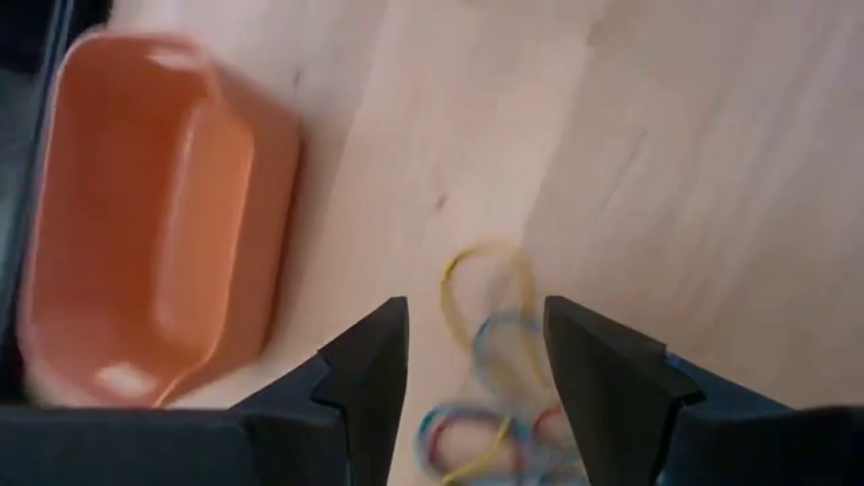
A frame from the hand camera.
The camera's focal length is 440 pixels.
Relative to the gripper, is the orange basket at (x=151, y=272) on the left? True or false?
true
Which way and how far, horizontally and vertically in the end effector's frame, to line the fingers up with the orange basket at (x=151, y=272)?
167 mm to the left and 39 mm down
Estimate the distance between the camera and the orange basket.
approximately 240 mm
